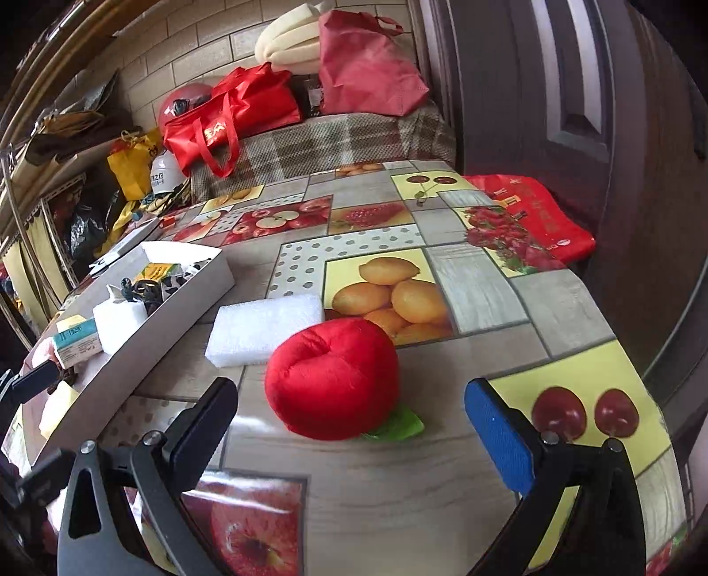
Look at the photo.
depth at the green felt leaf seen at (398,426): 130 millimetres
the red plush apple seen at (332,377) distance from lens: 113 millimetres
the point at (313,228) vs the point at (400,360) farther: The point at (313,228)
viewer distance to the white foam block seen at (266,330): 182 millimetres
farther from camera (the point at (485,213) vs the fruit-print tablecloth seen at (398,496)): The point at (485,213)
